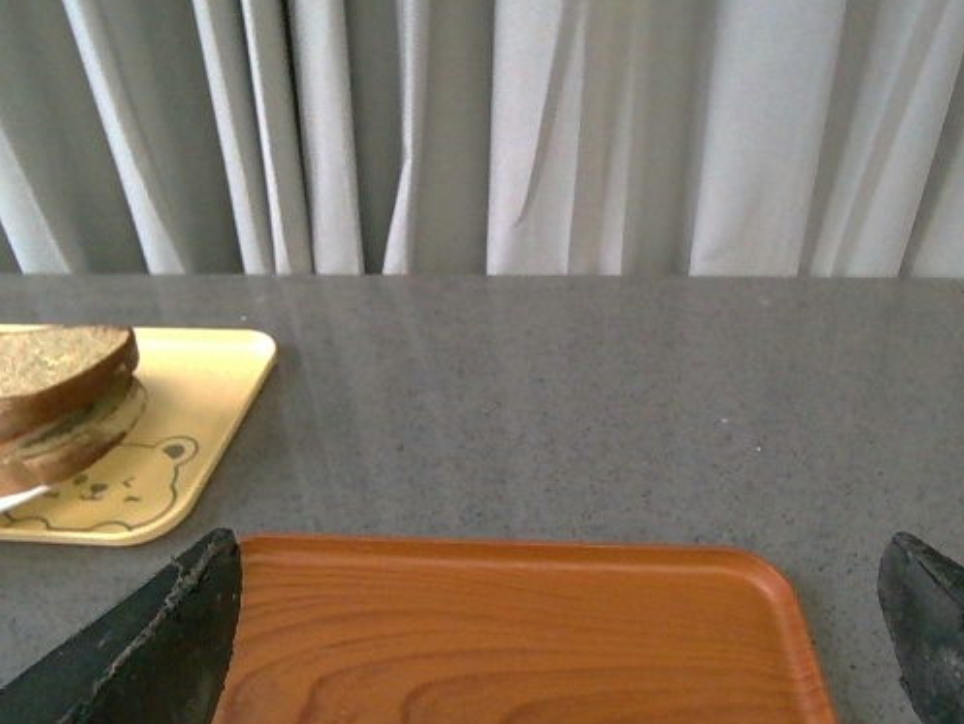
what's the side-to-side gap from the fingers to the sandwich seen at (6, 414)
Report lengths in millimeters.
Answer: 277 mm left
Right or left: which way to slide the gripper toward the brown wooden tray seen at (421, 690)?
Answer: left
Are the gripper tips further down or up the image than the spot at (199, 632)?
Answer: up
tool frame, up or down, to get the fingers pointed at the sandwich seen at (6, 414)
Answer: down
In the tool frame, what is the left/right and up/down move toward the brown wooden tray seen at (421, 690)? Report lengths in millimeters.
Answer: 42 mm left / 226 mm down
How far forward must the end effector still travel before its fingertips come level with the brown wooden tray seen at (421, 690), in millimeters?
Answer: 155 mm
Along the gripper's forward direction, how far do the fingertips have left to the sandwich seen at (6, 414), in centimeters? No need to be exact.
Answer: 28 cm
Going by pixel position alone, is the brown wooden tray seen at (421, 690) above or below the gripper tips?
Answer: below
